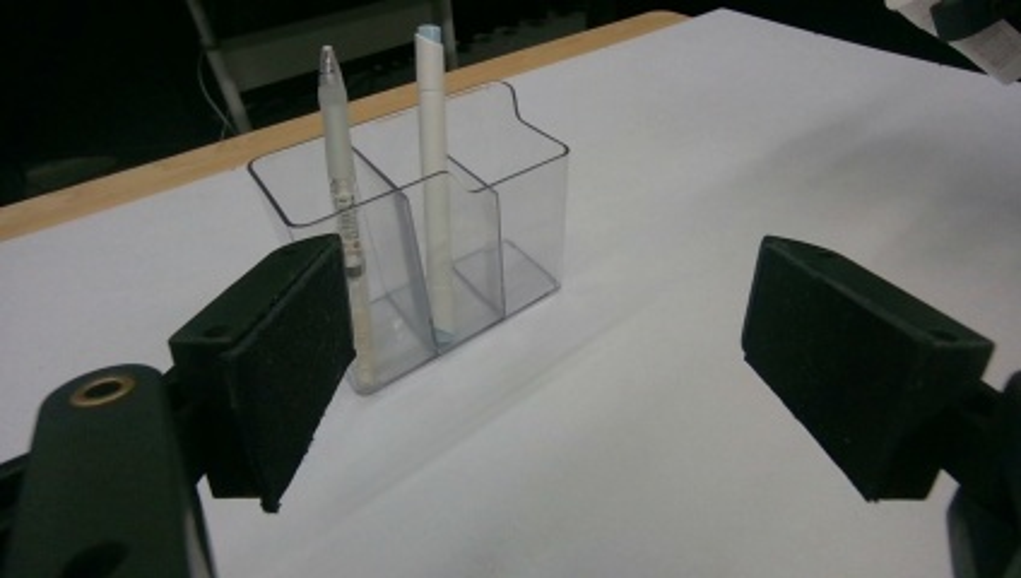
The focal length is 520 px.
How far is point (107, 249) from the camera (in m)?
0.346
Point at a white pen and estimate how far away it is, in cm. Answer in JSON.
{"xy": [328, 54], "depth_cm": 21.7}
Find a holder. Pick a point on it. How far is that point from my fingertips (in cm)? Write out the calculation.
Where the fingertips would meet: pixel (558, 318), depth ≈ 11.2 cm
Holder: pixel (490, 167), depth ≈ 28.6 cm
Ahead = object depth - fingertip depth = 28.6 - 11.2 = 17.4 cm
Right of the fingertips ≈ -2.1 cm
Down from the fingertips ≈ -7.3 cm
Distance = √(ahead² + right² + down²) = √(17.4² + (-2.1)² + (-7.3)²) = 19.0 cm
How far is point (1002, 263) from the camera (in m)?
0.297
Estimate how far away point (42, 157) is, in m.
1.647
